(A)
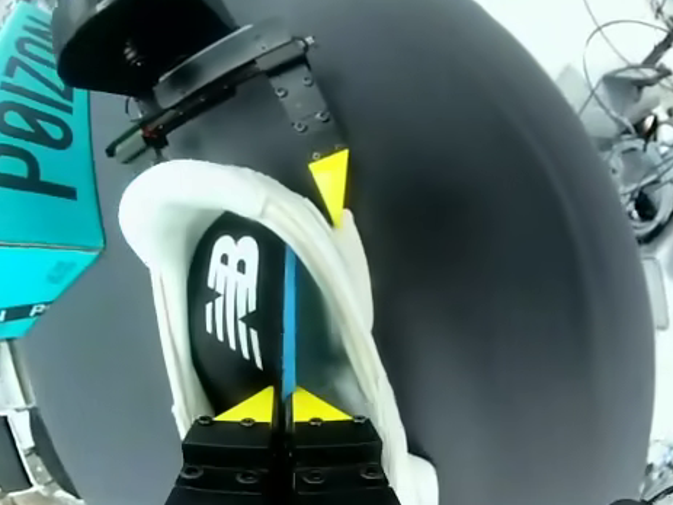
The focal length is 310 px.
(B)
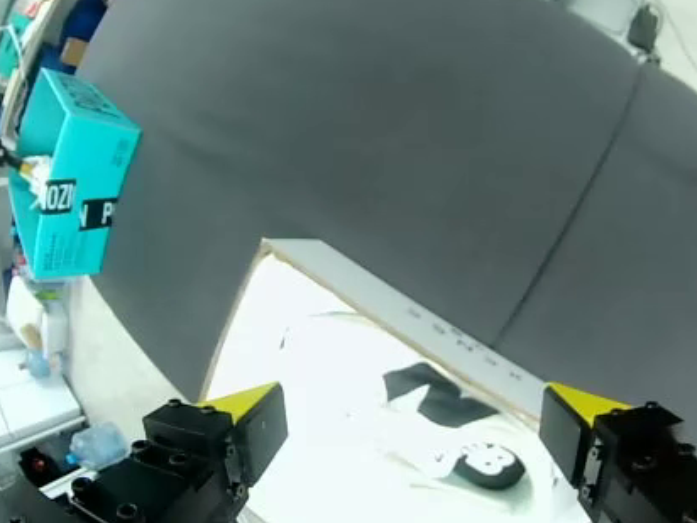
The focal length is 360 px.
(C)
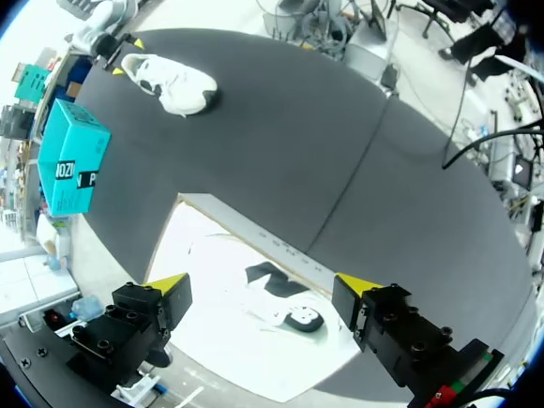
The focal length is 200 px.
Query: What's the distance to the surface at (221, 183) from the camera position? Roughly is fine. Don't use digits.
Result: thirty-six centimetres
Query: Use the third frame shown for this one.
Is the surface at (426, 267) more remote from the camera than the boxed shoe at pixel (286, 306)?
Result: yes
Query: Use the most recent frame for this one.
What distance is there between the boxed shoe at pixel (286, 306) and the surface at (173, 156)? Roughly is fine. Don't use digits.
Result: thirty-six centimetres
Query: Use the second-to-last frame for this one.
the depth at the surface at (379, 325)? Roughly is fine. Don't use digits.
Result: twenty-six centimetres
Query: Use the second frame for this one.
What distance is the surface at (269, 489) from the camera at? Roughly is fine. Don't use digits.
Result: thirty-two centimetres
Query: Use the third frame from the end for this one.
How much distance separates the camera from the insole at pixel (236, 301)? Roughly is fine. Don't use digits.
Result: twelve centimetres
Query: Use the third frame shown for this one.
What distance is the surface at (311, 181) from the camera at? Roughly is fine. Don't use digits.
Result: thirty-four centimetres
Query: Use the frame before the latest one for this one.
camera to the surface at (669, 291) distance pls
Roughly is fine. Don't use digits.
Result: twenty-five centimetres
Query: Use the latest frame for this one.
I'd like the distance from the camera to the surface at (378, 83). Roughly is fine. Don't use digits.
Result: ninety-one centimetres
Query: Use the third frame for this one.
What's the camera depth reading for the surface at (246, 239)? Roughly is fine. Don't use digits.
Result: twenty-six centimetres
